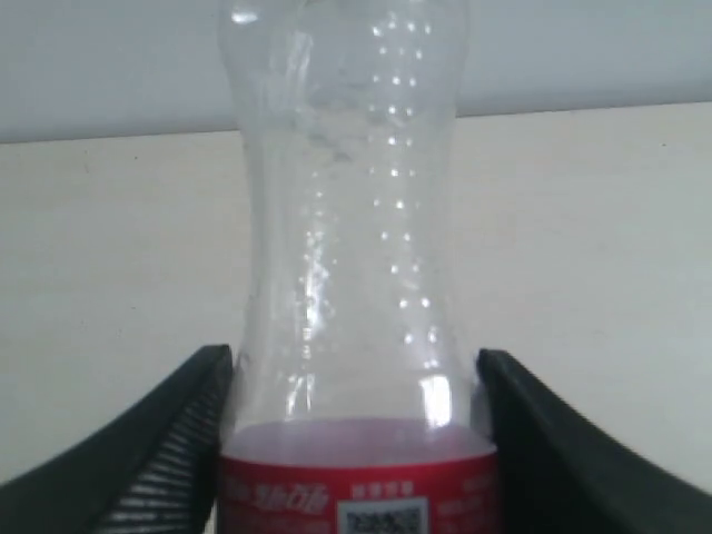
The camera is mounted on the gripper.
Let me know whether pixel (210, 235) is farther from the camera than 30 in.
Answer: no
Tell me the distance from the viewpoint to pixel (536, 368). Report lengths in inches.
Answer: 12.8 in
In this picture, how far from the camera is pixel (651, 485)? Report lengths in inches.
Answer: 2.8 in
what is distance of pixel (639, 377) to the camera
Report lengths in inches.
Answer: 12.9 in
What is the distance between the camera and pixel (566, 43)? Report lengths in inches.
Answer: 12.9 in
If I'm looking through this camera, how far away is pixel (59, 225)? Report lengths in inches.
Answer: 13.5 in
